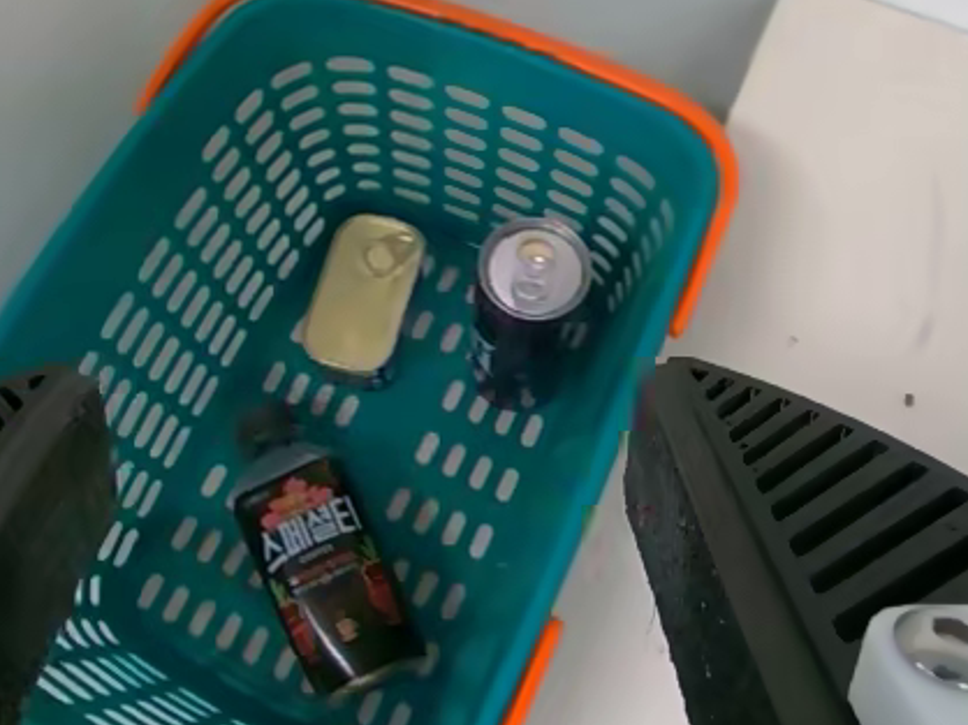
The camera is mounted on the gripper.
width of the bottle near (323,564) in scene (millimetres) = 60
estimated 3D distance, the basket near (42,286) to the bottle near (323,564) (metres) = 0.197
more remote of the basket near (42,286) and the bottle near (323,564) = bottle
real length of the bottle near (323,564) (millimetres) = 161
